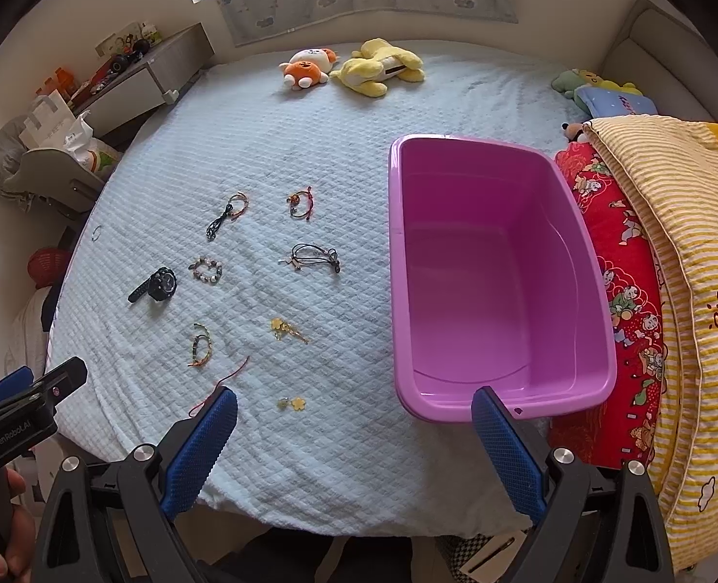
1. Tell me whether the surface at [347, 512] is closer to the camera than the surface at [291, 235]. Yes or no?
yes
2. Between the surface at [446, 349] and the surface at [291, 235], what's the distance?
33.4cm
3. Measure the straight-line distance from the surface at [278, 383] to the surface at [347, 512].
22.8cm
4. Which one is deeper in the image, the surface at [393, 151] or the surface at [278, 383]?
the surface at [278, 383]
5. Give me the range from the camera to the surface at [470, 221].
50.5cm
